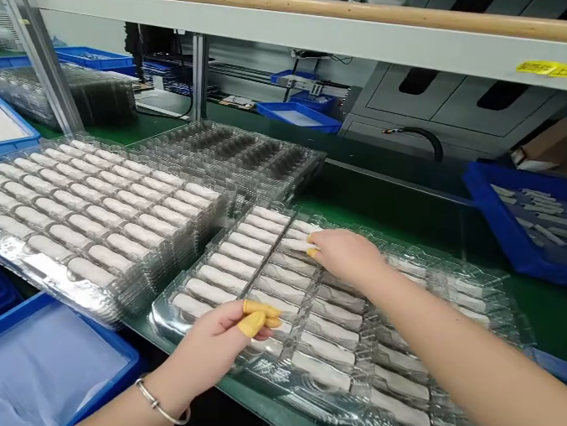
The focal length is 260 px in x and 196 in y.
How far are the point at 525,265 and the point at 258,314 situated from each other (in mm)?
705

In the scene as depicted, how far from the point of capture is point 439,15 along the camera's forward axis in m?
0.254

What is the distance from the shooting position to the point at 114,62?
1.503m

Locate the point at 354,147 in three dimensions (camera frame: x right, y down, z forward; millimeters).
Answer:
(358, -478, 1484)

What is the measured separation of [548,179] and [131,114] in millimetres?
1693

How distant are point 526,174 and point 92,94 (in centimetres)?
174.6

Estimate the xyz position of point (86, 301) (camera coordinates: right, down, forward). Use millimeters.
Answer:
(-270, 159, 322)

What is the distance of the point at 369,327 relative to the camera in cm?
43.5

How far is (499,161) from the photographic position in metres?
1.516

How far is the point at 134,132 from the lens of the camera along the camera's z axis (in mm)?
921

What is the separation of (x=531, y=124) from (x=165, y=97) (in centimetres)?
181.8

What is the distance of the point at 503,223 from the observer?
0.815 metres

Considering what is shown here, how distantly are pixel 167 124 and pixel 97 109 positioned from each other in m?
0.267

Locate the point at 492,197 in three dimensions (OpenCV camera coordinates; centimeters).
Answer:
(58.2, -6.7, 89.0)

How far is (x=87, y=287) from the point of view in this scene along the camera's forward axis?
32.4 cm

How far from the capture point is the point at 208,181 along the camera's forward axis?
522mm

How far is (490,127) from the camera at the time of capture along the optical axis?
54.41 inches
